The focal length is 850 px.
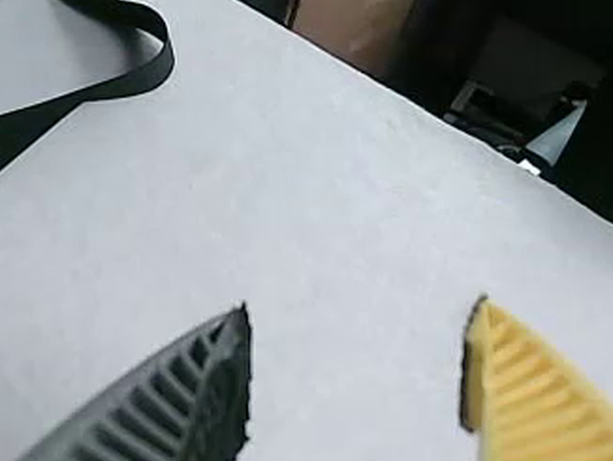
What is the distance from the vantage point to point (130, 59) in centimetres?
42.9

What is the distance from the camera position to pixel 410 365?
12.94 inches

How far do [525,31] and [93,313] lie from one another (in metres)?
1.719

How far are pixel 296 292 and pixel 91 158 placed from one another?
0.104m

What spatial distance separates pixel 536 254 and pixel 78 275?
0.745 ft

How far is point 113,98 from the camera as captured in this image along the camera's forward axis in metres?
0.397

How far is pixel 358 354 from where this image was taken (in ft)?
1.061

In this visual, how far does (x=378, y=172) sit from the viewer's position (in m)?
0.429

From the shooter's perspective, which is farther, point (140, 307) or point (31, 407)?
point (140, 307)

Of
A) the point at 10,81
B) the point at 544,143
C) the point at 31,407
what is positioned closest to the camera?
the point at 31,407

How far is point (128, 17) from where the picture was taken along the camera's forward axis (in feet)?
1.440

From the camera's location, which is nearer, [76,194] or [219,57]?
[76,194]

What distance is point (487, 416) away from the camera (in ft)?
0.358

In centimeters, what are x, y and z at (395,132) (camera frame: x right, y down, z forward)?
(5.0, -5.4, 46.8)

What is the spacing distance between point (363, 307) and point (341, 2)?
0.867 metres

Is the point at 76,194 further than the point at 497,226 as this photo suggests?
No

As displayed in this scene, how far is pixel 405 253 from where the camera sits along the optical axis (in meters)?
0.384

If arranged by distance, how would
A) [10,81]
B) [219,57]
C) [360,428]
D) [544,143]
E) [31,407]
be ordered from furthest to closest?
[544,143], [219,57], [10,81], [360,428], [31,407]

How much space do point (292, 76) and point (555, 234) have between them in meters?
0.168

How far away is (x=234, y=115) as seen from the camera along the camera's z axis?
42.5 centimetres

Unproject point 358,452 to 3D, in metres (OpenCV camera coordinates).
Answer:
(0.017, 0.073, 0.288)

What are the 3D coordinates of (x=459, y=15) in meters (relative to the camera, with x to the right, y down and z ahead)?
(0.318, -0.443, 1.724)

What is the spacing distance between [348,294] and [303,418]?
71mm
